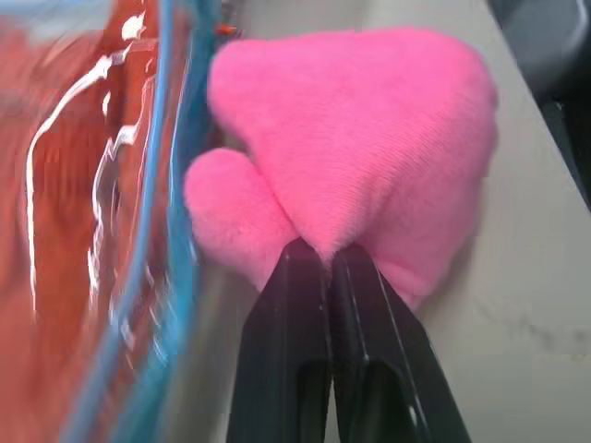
the plush near <369, 138> depth	3.4 in.
the plush near <369, 138> → point <262, 150> length	1.2 in.
point <416, 206> observed depth	3.6 in.
point <408, 264> distance to camera	4.0 in.
measured depth of point <295, 226>	3.6 in.
distance camera to point <325, 69>	3.9 in.
depth of point <262, 150>	3.9 in.
